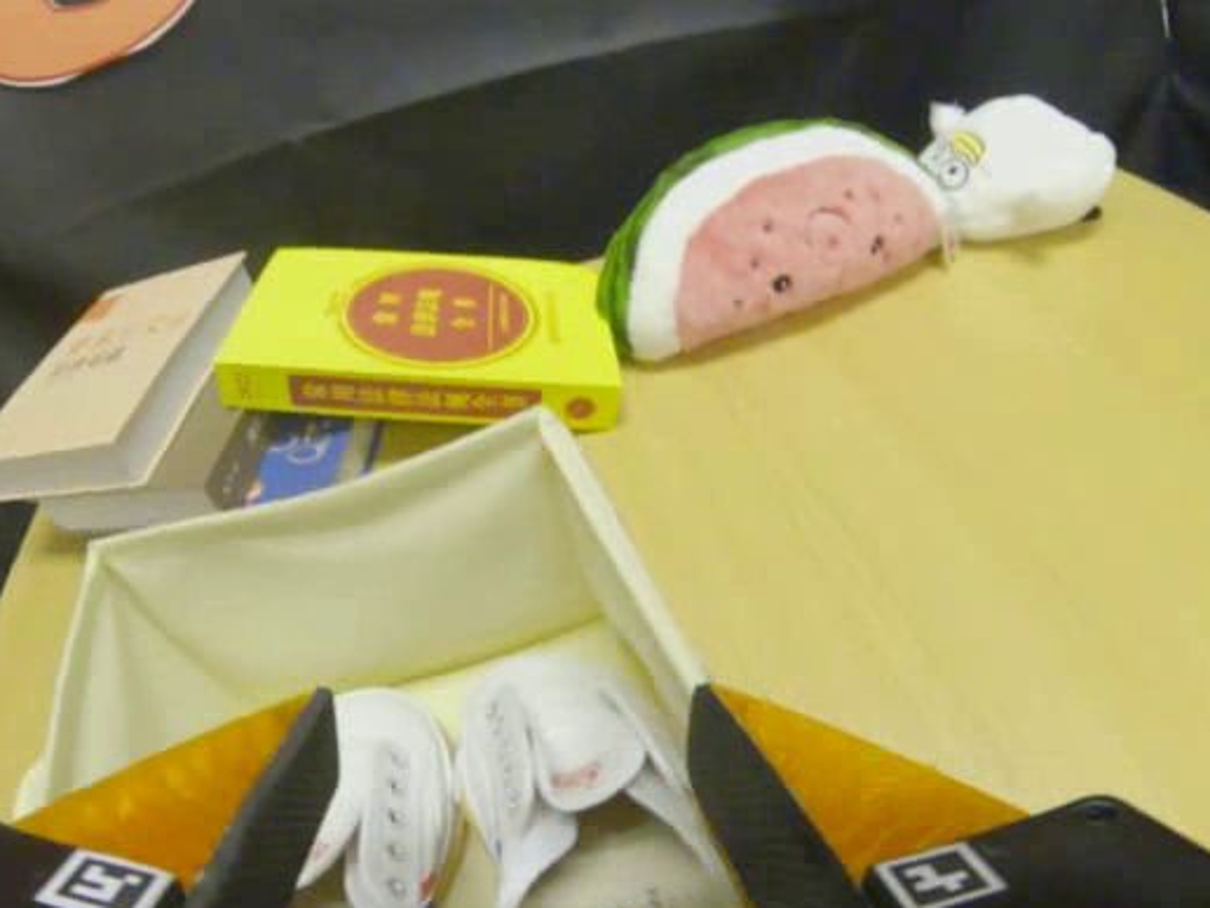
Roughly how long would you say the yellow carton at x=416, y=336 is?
25.9 centimeters
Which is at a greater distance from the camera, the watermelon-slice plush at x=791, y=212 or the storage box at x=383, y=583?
the watermelon-slice plush
